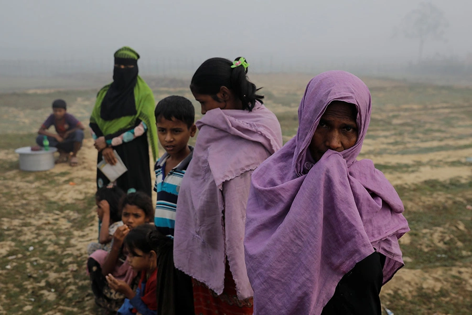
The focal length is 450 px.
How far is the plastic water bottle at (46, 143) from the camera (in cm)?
781.2
